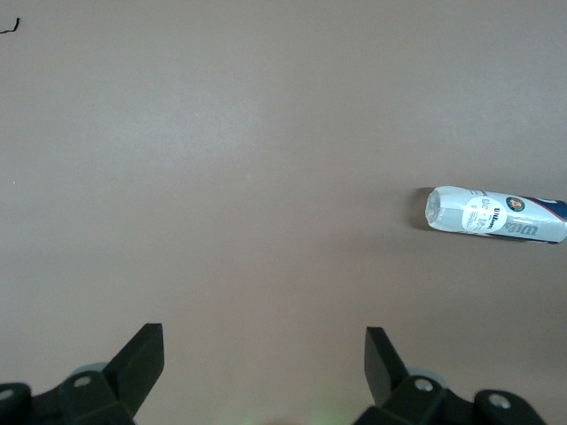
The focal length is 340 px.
[request] In three-dimensional space, how far apart are pixel (397,336) and pixel (358,208) (centimeters)? Round it.
[reply] 26 cm
[request] Less than 50 cm from the camera: is that where pixel (306,325) is? (yes/no)
[reply] no
[request] how far apart pixel (306,325) and pixel (103,282)
Give it in centimeters. Round it.
[reply] 40 cm
[request] Find the distance between pixel (358,208) and the camera. Give it in centimeters. Round it.
[reply] 62 cm
[request] What depth would a depth sensor at the camera report for pixel (500,351) (centimeters)? Round it.
[reply] 66 cm
[request] Compute the depth of pixel (397,336) in camera coordinates. Give it in centimeters. Round it.
[reply] 66 cm
[request] Report the depth value at pixel (322,100). Give it in centimeters. Round it.
[reply] 59 cm
[request] Camera-to-pixel (103,282) range (centimeters)? Round it.
[reply] 66 cm
